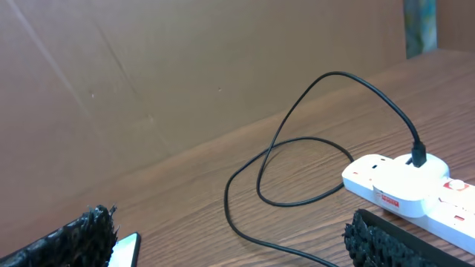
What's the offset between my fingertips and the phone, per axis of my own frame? 7 inches left / 10 inches down / 8 inches forward.
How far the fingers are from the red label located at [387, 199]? Approx. 9 inches.
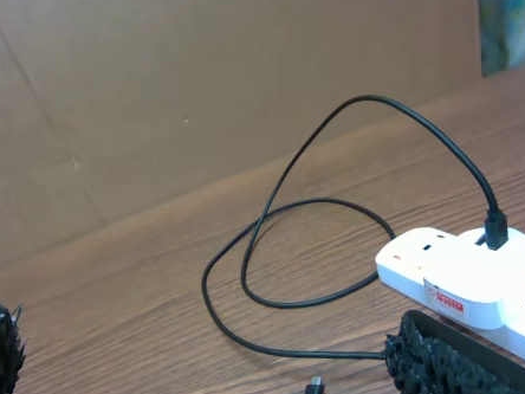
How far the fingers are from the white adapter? Approx. 9 inches.
